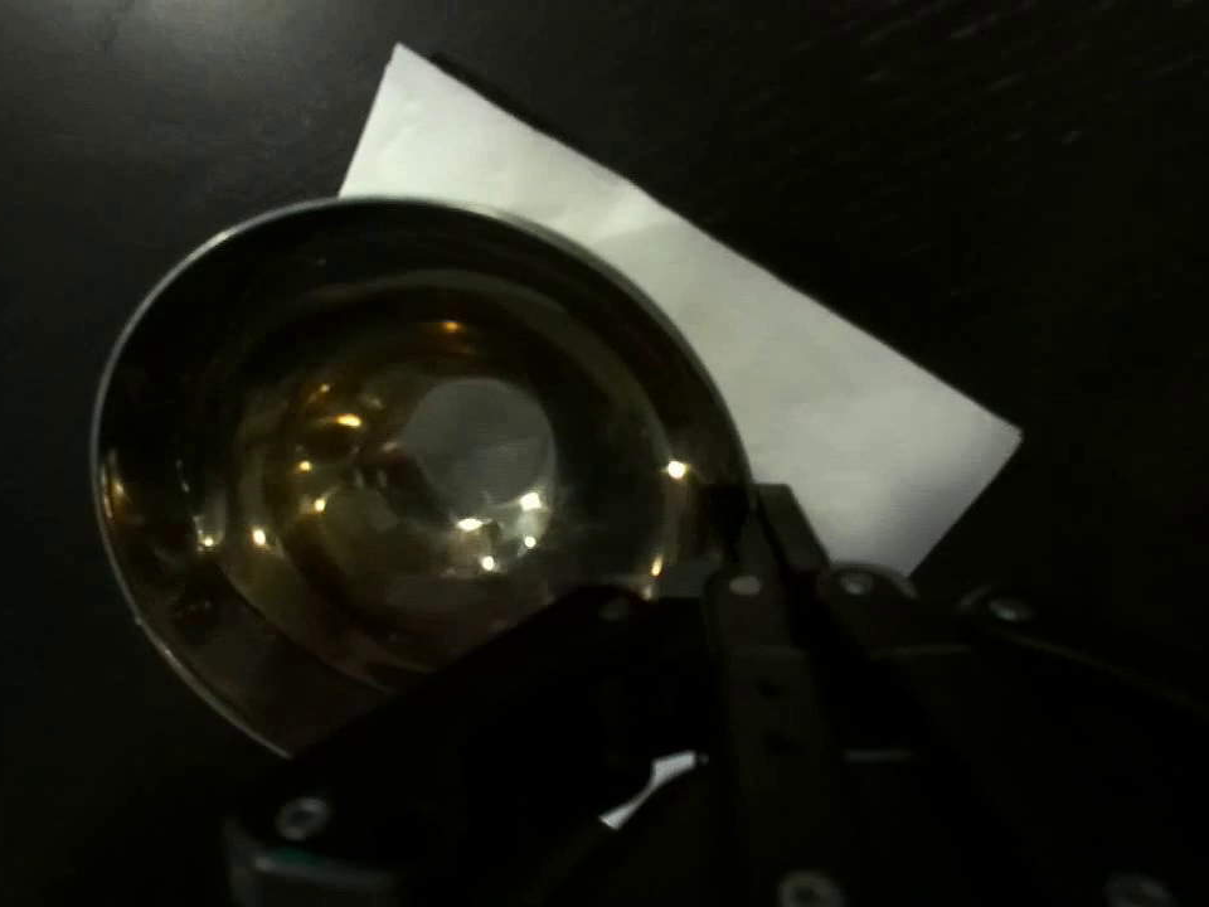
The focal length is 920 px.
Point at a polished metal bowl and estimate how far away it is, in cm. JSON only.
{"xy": [413, 436], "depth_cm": 20.9}
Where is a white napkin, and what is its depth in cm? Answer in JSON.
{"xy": [884, 449], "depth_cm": 21.7}
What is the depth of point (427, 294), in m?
0.18
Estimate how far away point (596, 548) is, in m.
0.20
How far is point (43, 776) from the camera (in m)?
0.34
